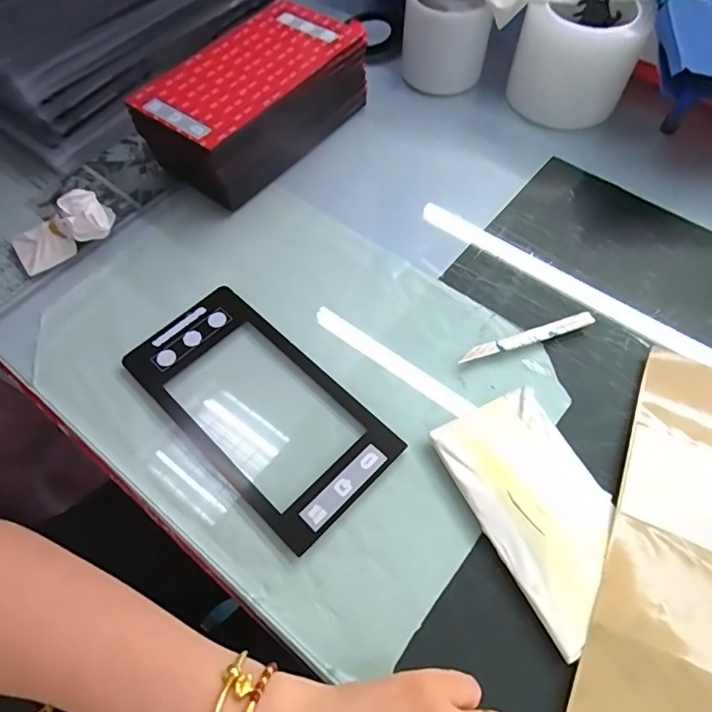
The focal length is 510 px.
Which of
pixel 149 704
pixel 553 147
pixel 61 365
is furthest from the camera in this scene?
pixel 553 147

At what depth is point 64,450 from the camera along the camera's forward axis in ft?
2.181

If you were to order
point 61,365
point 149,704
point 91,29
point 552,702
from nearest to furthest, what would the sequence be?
point 149,704 → point 552,702 → point 61,365 → point 91,29

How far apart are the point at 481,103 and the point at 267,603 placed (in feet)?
1.837

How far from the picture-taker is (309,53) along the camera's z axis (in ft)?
1.525

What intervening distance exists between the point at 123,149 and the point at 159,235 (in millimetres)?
129

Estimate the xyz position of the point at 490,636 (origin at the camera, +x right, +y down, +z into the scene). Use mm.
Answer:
(77, 162, 290)

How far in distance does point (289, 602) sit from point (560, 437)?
0.206 meters

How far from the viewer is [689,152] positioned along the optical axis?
55.6 cm

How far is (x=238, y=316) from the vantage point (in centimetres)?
39.2

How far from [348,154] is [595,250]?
26.7 centimetres

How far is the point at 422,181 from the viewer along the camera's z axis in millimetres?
610

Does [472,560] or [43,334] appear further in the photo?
[43,334]

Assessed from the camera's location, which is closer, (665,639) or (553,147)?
(665,639)

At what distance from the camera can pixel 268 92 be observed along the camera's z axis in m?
0.433

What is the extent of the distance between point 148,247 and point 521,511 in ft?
1.202

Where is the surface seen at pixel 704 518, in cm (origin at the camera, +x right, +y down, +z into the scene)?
(21.7, 10.1, 31.7)

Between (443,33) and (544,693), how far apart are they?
0.562m

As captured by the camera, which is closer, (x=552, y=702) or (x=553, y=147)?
(x=552, y=702)

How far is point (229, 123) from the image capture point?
0.408m

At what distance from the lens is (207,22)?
56.5 cm

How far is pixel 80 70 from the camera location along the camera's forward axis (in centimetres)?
48.0

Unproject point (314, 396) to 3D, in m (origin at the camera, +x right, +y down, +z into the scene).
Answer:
(-0.031, 0.030, 0.372)
